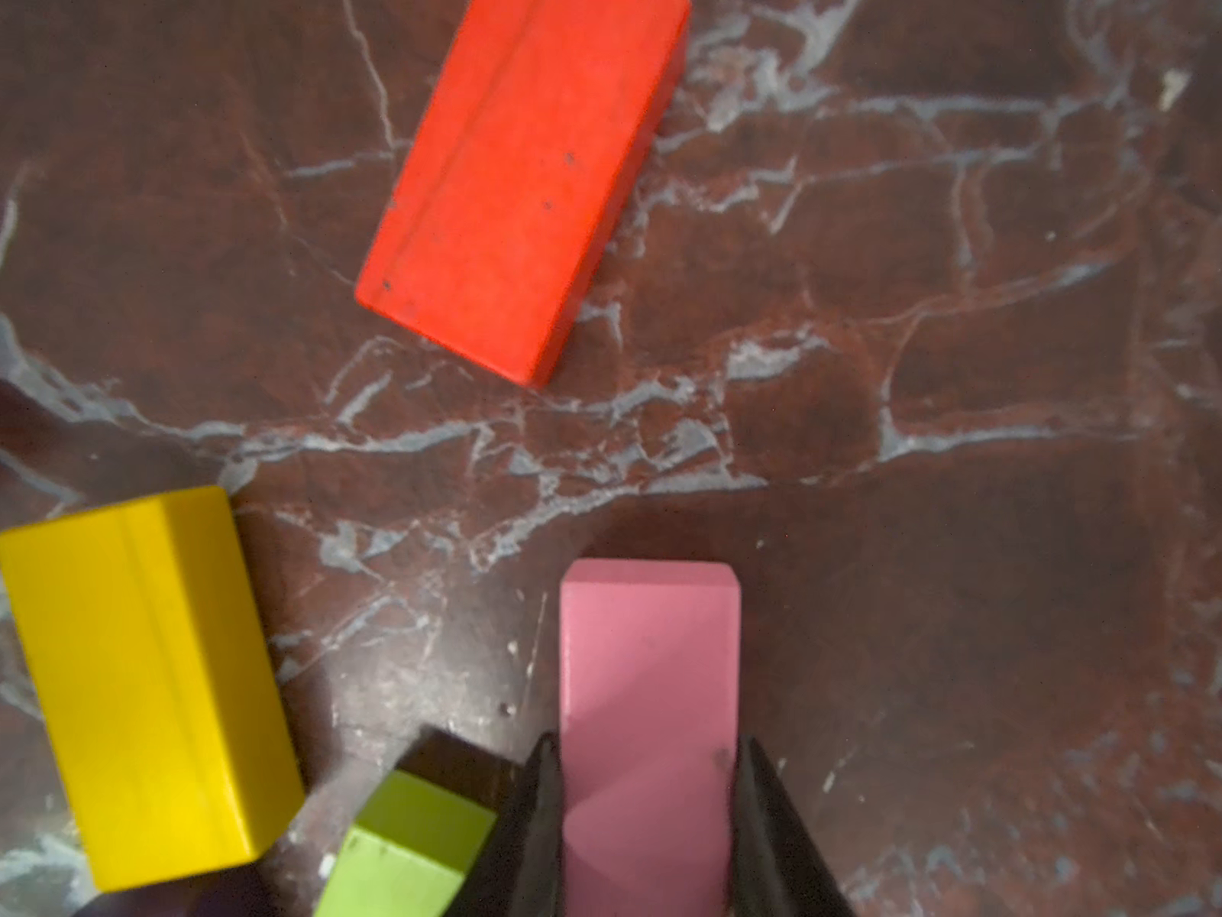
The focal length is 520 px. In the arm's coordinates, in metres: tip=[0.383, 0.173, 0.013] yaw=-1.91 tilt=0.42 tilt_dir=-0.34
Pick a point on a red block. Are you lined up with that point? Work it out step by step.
Red block: at (514, 183)
Spot straight below the gripper: (645, 755)
Error right in the picture ≈ -0.020 m
Error up in the picture ≈ 0.090 m
Picture right, in the arm's axes = (cos(yaw), sin(yaw)) = (cos(-1.91), sin(-1.91)) = (-0.333, -0.943)
Picture up, in the arm's axes = (-sin(yaw), cos(yaw)) = (0.943, -0.333)
Move = error right × picture right + error up × picture up = -0.020 × (-0.333, -0.943) + 0.090 × (0.943, -0.333) = (0.092, -0.011) m
Goal = tip + move = (0.383, 0.173) + (0.092, -0.011) = (0.475, 0.162) m
Length of the move = √(0.092² + (-0.011)²) = 0.093 m
Lined up (within 0.02 m)? 0.093 ≥ 0.02, so no
